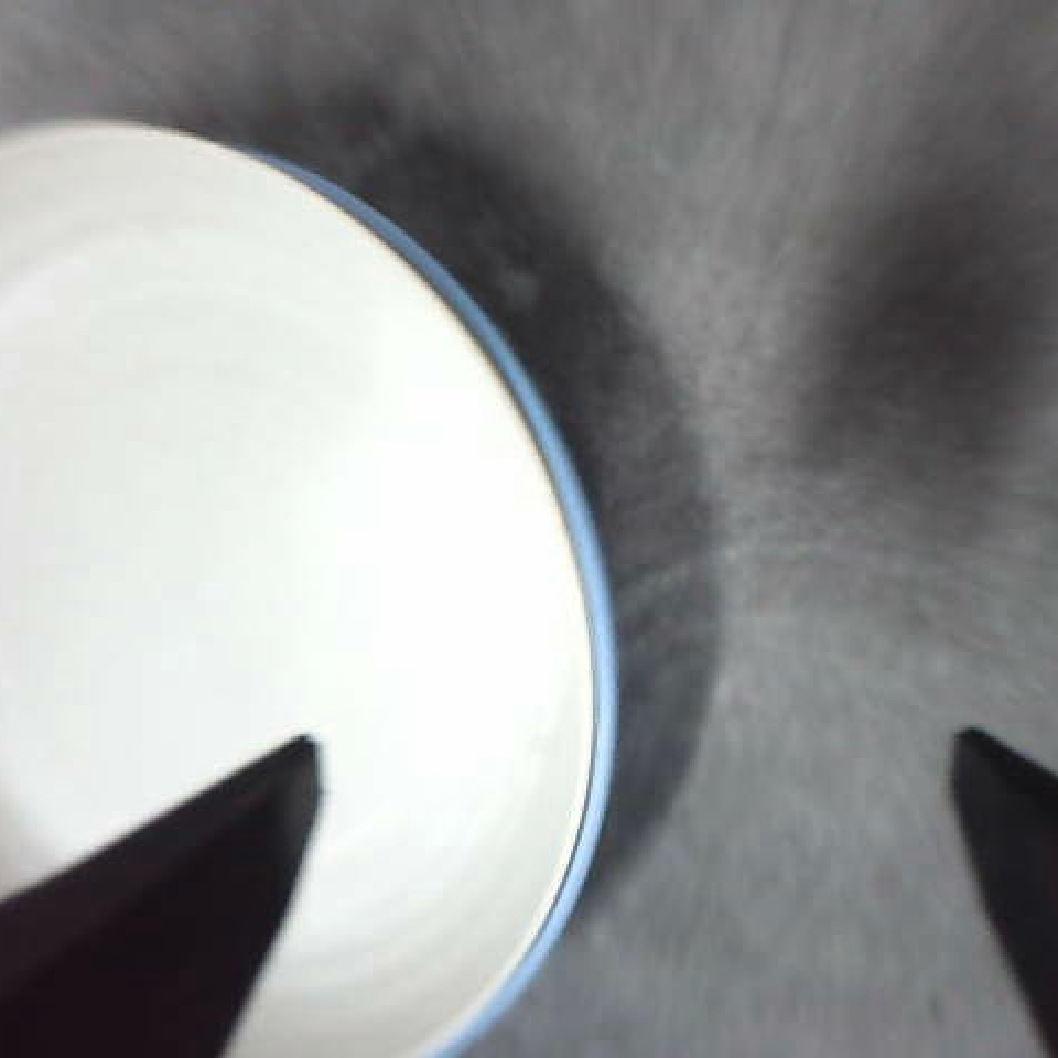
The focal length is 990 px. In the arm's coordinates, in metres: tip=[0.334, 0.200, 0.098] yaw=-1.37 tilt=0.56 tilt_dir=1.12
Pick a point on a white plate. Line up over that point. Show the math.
White plate: pixel (201, 549)
Spot straight below the gripper: (802, 672)
Gap right in the picture ≈ -0.131 m
Gap up in the picture ≈ 0.018 m
Picture right, in the arm's axes = (cos(yaw), sin(yaw)) = (cos(-1.37), sin(-1.37)) = (0.199, -0.980)
Picture up, in the arm's axes = (-sin(yaw), cos(yaw)) = (0.980, 0.199)
Move = gap right × picture right + gap up × picture up = -0.131 × (0.199, -0.980) + 0.018 × (0.980, 0.199) = (-0.008, 0.132) m
Target = tip + move = (0.334, 0.200) + (-0.008, 0.132) = (0.326, 0.332) m
Distance to move = √((-0.008)² + 0.132²) = 0.132 m
Lined up before the move (within 0.02 m)? 0.132 ≥ 0.02, so no
